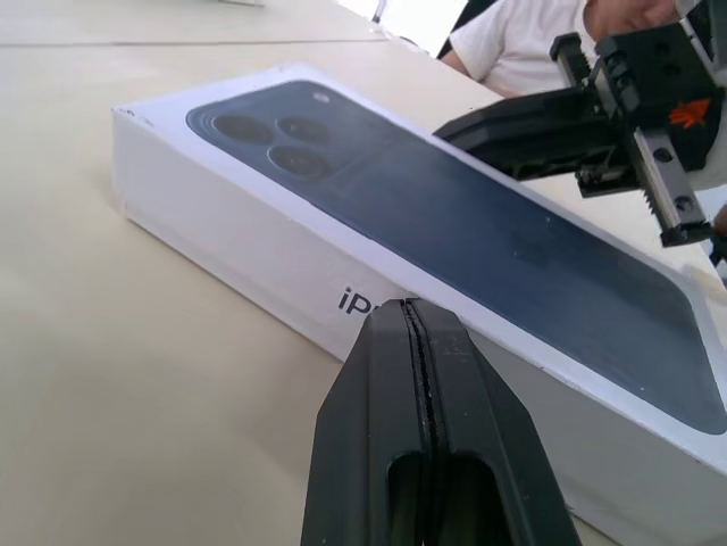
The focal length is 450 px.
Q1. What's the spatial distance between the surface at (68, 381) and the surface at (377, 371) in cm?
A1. 7.7

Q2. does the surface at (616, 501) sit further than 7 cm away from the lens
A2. yes

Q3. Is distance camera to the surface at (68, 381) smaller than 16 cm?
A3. yes

